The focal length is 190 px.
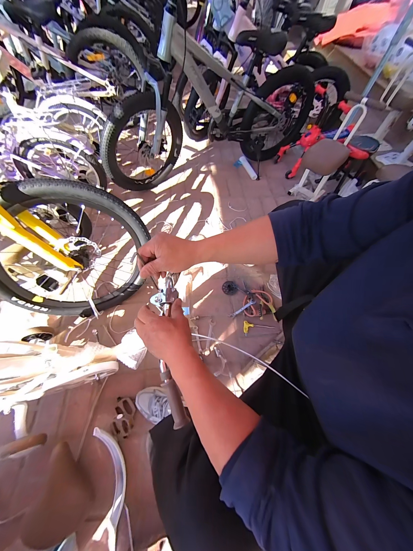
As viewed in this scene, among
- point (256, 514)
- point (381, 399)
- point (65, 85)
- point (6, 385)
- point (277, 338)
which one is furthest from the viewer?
point (65, 85)

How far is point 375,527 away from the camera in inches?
5.77

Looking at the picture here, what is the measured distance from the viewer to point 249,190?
1250 millimetres

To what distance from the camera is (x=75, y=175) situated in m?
1.049

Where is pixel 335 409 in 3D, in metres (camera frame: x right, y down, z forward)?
(0.146, 0.152, 0.211)

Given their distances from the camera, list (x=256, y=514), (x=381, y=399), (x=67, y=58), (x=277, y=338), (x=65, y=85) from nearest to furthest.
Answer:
(x=381, y=399) < (x=256, y=514) < (x=277, y=338) < (x=65, y=85) < (x=67, y=58)

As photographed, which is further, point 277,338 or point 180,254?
point 277,338

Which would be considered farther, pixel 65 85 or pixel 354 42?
pixel 354 42

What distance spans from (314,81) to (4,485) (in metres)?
2.341

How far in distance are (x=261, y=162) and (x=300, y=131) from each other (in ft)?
1.383

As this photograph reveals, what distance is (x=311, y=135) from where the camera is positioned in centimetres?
116.3

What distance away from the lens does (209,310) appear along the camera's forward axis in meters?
0.888

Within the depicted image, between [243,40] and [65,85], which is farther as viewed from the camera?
[65,85]

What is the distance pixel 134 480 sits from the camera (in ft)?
1.974

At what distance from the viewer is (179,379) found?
31.9 centimetres

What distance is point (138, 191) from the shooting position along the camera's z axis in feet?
3.910

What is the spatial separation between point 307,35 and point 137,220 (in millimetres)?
1469

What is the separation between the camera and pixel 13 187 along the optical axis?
51.5 centimetres

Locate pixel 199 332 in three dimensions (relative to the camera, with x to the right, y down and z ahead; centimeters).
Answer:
(-3.3, 25.5, 83.0)

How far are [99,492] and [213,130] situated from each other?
5.677ft

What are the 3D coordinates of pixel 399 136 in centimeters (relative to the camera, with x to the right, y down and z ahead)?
(126.0, -90.6, 121.2)

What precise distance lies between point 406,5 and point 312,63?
0.826m

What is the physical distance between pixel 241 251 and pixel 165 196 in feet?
3.336
